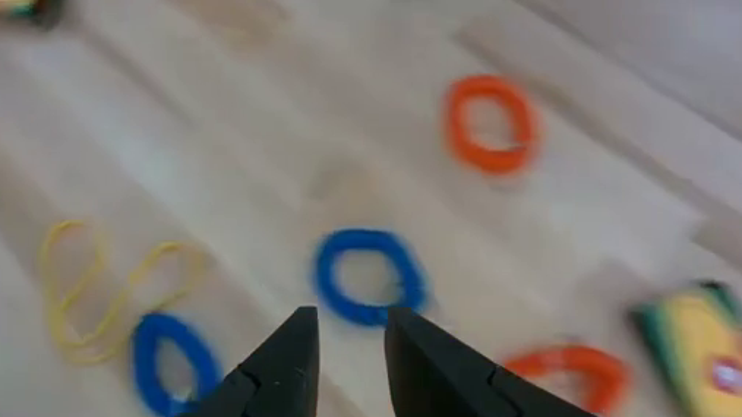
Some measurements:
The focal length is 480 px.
Seen from the wrist camera, the yellow Crayola crayon box at column 719, row 376 sits off the gripper axis vertically, at 5.7 cm down.
Taken left-right from the claw, the yellow Crayola crayon box at column 719, row 376 is located 15.1 cm to the right.
The axial distance from the jaws to the yellow Crayola crayon box at column 719, row 376 is 6.5 cm.
